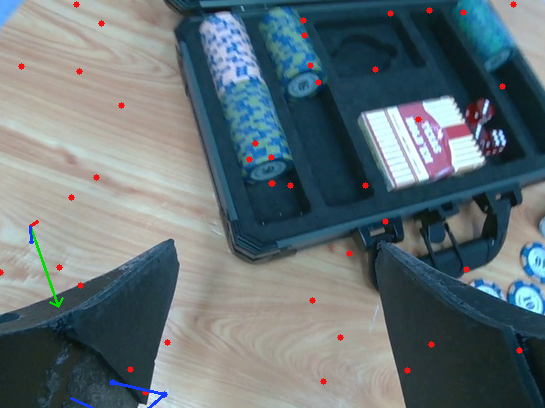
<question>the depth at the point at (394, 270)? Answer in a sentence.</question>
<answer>The range from the camera to the point at (394, 270) is 12.5 cm.</answer>
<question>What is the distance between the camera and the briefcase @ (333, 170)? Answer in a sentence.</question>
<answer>Relative to the camera, the briefcase @ (333, 170) sits at a depth of 29.5 cm.</answer>
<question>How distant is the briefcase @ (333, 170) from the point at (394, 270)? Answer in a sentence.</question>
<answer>The straight-line distance between the point at (394, 270) and the briefcase @ (333, 170) is 17.7 cm.</answer>
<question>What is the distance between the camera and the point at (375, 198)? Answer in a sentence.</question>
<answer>The z-distance from the camera to the point at (375, 198) is 27.1 cm.</answer>
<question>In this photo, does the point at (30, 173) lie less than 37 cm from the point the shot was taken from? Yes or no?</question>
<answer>yes</answer>
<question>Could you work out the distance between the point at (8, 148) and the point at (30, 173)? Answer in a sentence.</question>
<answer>The vector from the point at (8, 148) to the point at (30, 173) has a length of 2.9 cm.</answer>
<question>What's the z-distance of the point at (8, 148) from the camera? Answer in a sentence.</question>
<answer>From where the picture was taken, the point at (8, 148) is about 29.3 cm away.</answer>
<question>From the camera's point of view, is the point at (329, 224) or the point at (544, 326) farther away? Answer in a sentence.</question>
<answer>Between the point at (544, 326) and the point at (329, 224), the more distant from the lens is the point at (329, 224).</answer>
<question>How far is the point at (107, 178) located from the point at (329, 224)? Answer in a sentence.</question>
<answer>The Euclidean distance from the point at (107, 178) to the point at (329, 224) measures 18.1 cm.</answer>
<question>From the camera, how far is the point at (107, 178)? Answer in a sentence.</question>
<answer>The image puts the point at (107, 178) at a depth of 29.8 cm.</answer>
